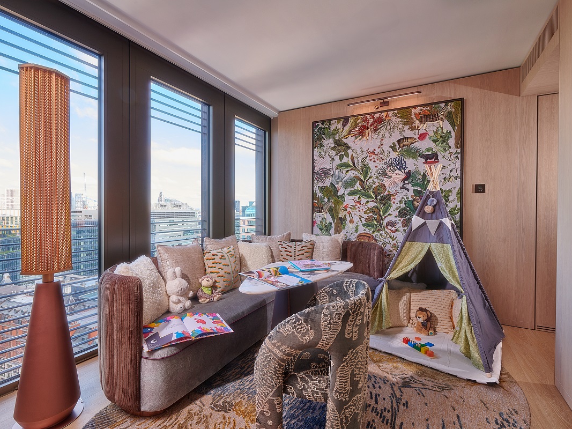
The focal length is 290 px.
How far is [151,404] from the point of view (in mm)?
1624

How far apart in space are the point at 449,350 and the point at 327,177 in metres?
2.44

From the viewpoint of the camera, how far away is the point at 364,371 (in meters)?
1.28

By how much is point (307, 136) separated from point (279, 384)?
138 inches

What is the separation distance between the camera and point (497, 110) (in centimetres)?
312

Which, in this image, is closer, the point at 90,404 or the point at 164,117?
the point at 90,404

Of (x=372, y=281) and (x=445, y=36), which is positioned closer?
(x=445, y=36)

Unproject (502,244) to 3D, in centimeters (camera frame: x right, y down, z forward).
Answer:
(232, 32, 312)

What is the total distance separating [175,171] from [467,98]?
10.9 ft

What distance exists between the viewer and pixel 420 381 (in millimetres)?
2046

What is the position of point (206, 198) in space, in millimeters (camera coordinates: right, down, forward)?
(-950, -189, 3435)

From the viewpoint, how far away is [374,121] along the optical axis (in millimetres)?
3714

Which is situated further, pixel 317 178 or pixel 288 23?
pixel 317 178

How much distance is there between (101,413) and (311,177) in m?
3.33

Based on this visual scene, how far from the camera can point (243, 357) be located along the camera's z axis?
2.34 m

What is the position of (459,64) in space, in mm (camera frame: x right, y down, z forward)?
(1794, -1555, 2997)

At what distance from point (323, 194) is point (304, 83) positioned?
1445 mm

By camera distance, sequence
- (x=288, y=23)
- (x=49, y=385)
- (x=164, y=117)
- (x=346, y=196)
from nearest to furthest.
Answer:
(x=49, y=385), (x=288, y=23), (x=164, y=117), (x=346, y=196)

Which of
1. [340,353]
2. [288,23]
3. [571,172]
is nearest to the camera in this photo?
[340,353]

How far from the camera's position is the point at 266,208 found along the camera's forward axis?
4.48m

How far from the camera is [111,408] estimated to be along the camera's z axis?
5.68 ft

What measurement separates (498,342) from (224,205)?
302cm

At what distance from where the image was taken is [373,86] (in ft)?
11.6
